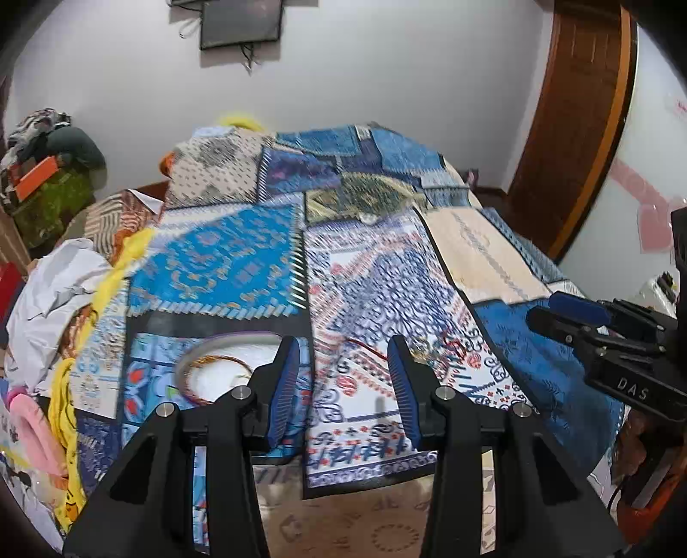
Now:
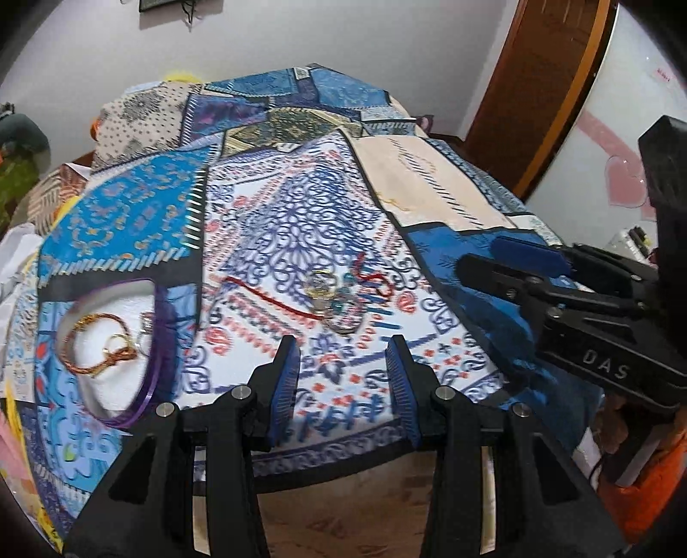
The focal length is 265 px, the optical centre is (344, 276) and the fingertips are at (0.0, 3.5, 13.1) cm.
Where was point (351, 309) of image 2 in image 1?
[439, 365]
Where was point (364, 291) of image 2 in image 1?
[447, 352]
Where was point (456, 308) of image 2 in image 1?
[507, 365]
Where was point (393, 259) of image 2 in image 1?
[465, 329]
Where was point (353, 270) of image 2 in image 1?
[440, 337]
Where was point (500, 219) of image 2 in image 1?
[541, 289]
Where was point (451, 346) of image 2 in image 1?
[504, 390]
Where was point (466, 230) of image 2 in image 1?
[515, 303]
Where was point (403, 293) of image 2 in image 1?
[472, 354]
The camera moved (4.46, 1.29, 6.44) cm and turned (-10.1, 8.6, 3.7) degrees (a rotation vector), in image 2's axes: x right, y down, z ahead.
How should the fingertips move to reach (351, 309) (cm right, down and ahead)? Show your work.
Match in image 1: (439, 365)
Lens distortion: too large to triangulate
Depth by eye ≈ 14.6 cm
Right of the camera = (x − centre x) × depth ÷ focal length = (351 − 344) × 14.6 ÷ 265 = 0.4 cm
Down from the camera = (y − centre y) × depth ÷ focal length = (309 − 276) × 14.6 ÷ 265 = 1.8 cm
From the fingertips = (right, down, depth) − fingertips = (0.4, 1.8, 14.6) − (0.0, 3.5, 13.1) = (0.4, -1.7, 1.5) cm
Would closing now pinch that exact spot? no
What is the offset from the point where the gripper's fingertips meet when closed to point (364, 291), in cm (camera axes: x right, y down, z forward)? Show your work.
Match in image 1: (447, 352)
Lens distortion: too large to triangulate
Depth by eye ≈ 15.5 cm
Right of the camera = (x − centre x) × depth ÷ focal length = (364 − 344) × 15.5 ÷ 265 = 1.2 cm
Down from the camera = (y − centre y) × depth ÷ focal length = (291 − 276) × 15.5 ÷ 265 = 0.9 cm
From the fingertips = (right, down, depth) − fingertips = (1.2, 0.9, 15.5) − (0.0, 3.5, 13.1) = (1.2, -2.6, 2.4) cm
Would closing now pinch that exact spot? no
